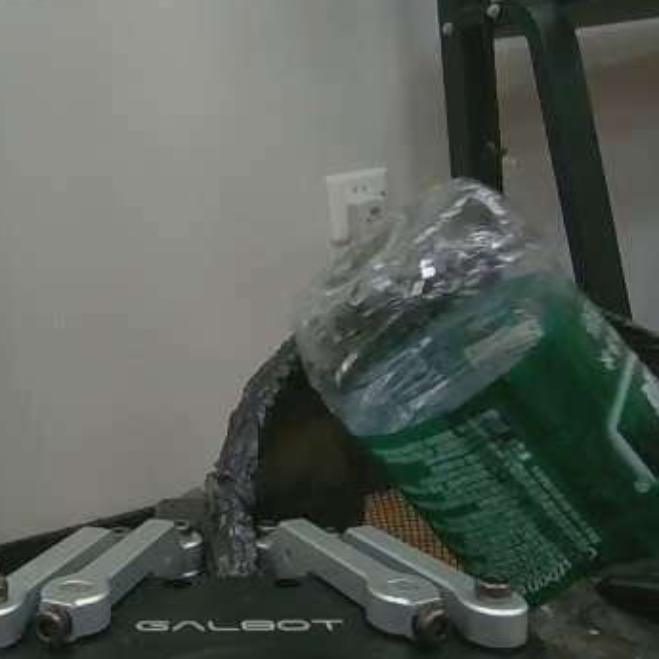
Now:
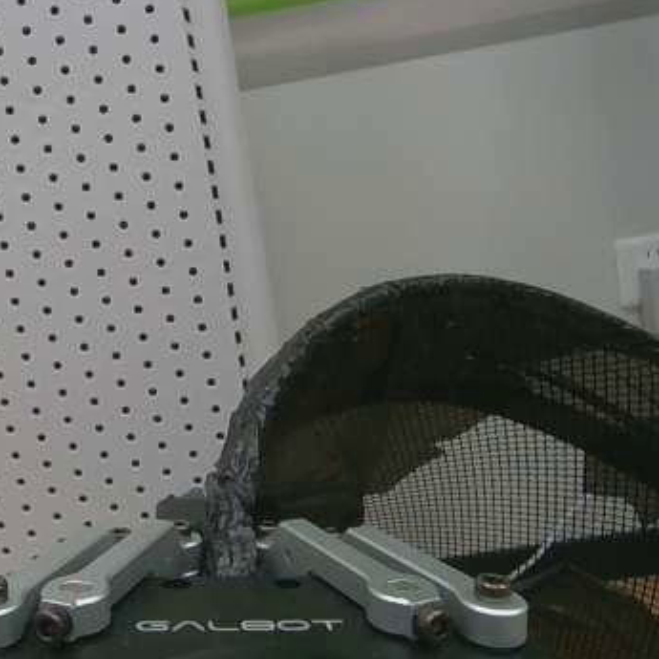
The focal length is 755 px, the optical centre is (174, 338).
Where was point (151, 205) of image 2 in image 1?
out of view
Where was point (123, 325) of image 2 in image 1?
out of view
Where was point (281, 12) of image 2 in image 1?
out of view
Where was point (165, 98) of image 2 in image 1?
out of view
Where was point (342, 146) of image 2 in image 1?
[53, 70]
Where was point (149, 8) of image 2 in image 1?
out of view
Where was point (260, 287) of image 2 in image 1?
out of view
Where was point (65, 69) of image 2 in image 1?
out of view
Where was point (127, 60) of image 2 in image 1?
out of view
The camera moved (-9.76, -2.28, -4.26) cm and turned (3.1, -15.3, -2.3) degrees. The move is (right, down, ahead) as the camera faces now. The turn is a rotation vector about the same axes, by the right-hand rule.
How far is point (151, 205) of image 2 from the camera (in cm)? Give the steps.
In image 1: out of view, so can't triangulate
Estimated depth ≈ 41.7 cm
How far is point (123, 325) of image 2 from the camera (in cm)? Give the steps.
In image 1: out of view, so can't triangulate
Estimated depth ≈ 42.1 cm
